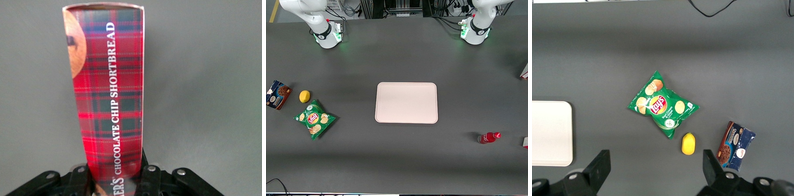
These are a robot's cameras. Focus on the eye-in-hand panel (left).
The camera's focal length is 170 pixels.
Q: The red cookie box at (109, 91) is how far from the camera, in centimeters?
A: ~9.8 centimeters
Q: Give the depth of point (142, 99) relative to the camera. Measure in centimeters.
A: ~10.3 centimeters
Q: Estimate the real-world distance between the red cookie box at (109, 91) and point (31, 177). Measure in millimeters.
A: ~246 millimeters
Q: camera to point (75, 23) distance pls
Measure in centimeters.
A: ~8.4 centimeters
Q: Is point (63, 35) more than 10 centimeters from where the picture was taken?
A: yep
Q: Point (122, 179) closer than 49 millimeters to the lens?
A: nope
